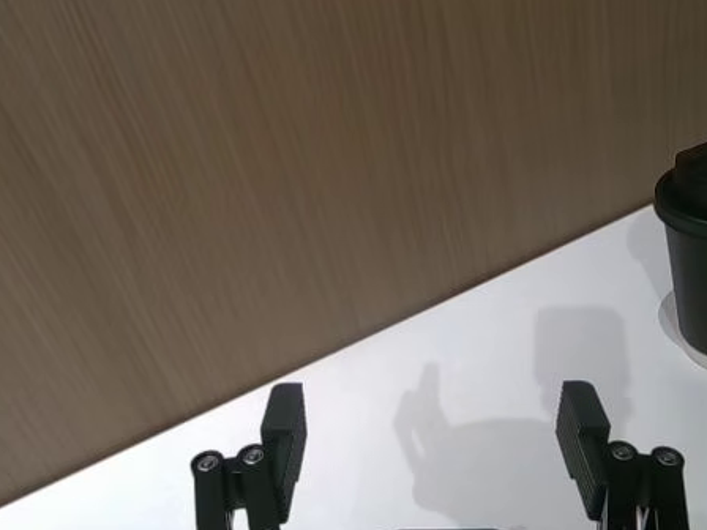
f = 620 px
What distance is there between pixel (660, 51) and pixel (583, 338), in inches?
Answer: ~9.0 inches.
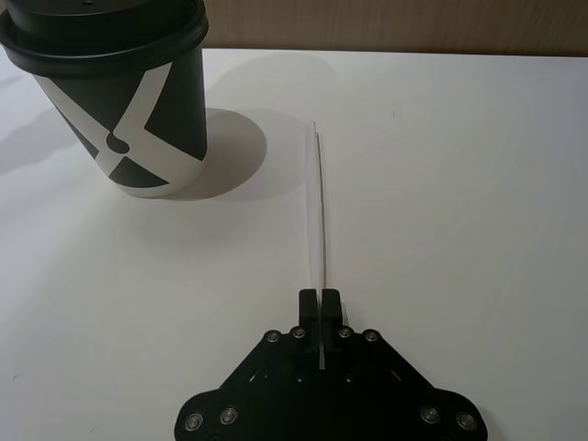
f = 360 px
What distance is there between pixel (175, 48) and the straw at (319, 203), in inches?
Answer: ~4.4 inches.
